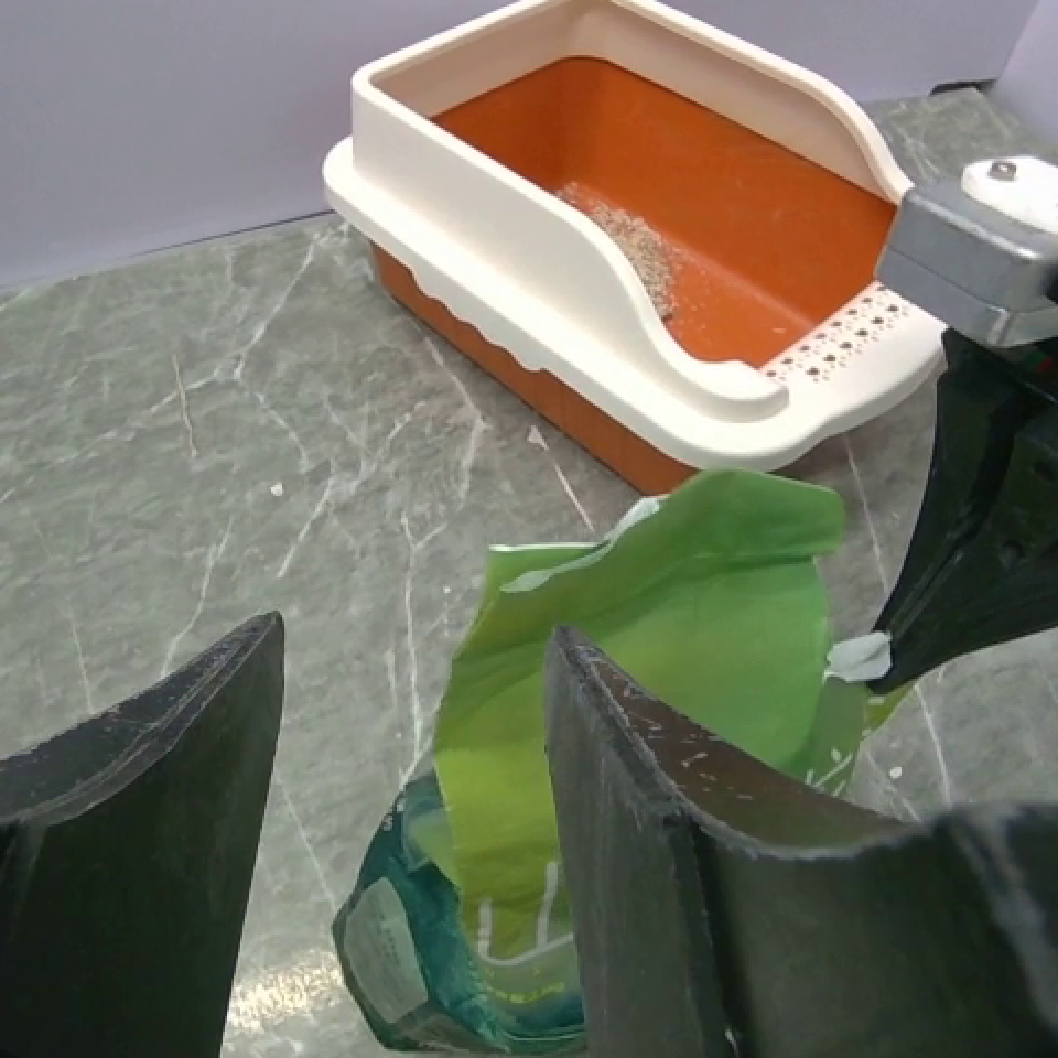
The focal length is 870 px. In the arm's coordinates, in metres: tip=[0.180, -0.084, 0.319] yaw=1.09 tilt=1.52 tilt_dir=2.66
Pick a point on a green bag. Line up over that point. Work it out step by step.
Green bag: pixel (699, 594)
Spot straight below the gripper: (422, 969)
Error right in the image ≈ 0.073 m
Error up in the image ≈ 0.049 m
Image right, in the arm's axes = (cos(yaw), sin(yaw)) = (cos(1.09), sin(1.09)) = (0.462, 0.887)
Image up, in the arm's axes = (-sin(yaw), cos(yaw)) = (-0.887, 0.462)
Move = error right × image right + error up × image up = 0.073 × (0.462, 0.887) + 0.049 × (-0.887, 0.462) = (-0.010, 0.087) m
Target = tip + move = (0.180, -0.084) + (-0.010, 0.087) = (0.170, 0.003) m
Length of the move = √((-0.010)² + 0.087²) = 0.088 m
Lined up before moving (within 0.02 m)? 0.088 ≥ 0.02, so no
